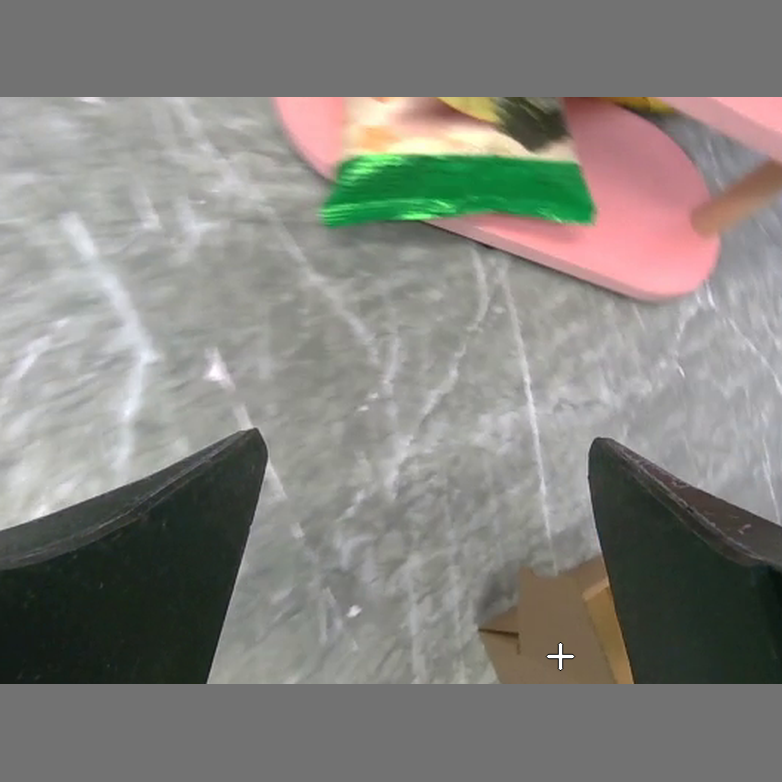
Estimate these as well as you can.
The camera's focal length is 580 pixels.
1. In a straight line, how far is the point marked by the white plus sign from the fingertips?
about 18.9 cm
